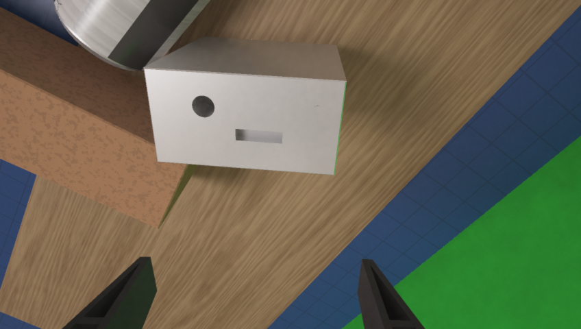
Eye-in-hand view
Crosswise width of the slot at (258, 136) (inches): 0.2
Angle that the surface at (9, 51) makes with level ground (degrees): 90
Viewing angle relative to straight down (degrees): 28
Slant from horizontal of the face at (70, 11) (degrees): 21
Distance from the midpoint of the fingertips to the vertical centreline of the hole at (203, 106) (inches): 2.0
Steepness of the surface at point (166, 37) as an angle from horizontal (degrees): 67
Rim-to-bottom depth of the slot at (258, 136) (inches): 0.2
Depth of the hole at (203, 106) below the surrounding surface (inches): 0.6
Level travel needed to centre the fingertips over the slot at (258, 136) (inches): 1.3
